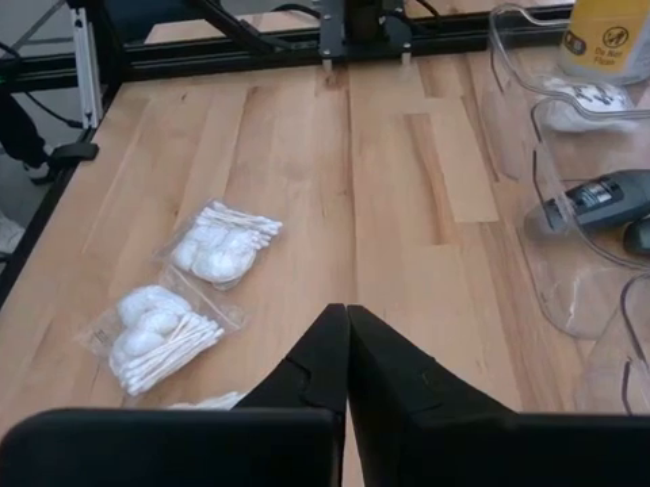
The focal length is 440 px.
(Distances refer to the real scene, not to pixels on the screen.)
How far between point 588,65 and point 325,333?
585 millimetres

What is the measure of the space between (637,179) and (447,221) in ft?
0.51

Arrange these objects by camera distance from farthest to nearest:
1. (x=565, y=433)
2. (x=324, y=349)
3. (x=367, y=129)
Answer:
(x=367, y=129) → (x=324, y=349) → (x=565, y=433)

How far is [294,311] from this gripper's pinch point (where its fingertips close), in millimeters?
265

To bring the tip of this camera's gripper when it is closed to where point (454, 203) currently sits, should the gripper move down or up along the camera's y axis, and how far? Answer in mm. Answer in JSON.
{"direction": "up", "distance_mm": 58}

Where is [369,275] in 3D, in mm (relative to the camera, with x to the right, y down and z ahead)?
(38, 28, 386)

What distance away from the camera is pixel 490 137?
1.601 feet

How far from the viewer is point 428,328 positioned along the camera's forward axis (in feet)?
1.15

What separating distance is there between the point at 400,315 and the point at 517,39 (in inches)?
17.98

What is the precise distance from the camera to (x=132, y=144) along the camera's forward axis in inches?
21.23

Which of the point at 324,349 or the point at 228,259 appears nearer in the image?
the point at 324,349

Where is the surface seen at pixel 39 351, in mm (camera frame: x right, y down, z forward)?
(-244, 92, 364)

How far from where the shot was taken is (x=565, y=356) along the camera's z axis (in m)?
0.33

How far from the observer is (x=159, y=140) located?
540 millimetres

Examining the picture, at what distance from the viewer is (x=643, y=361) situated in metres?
0.22

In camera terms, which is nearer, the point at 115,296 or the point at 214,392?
the point at 214,392

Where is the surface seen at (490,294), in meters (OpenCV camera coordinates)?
(0.137, 0.042, 0.365)

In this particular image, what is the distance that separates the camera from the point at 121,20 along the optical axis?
0.73 metres

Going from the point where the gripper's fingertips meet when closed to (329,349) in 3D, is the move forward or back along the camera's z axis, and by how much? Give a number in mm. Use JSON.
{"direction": "back", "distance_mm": 31}

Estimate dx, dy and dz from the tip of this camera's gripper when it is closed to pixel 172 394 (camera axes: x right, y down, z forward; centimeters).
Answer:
(-12.4, 9.6, 22.1)

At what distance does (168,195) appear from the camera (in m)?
0.47

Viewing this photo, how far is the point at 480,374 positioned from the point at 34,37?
11.154 ft

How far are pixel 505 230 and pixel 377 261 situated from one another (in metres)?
0.12

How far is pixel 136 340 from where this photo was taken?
13.03 inches

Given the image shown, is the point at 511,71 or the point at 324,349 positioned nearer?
the point at 324,349

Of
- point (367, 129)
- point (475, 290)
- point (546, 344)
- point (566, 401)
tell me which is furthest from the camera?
point (367, 129)

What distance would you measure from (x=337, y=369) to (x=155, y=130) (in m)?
0.56
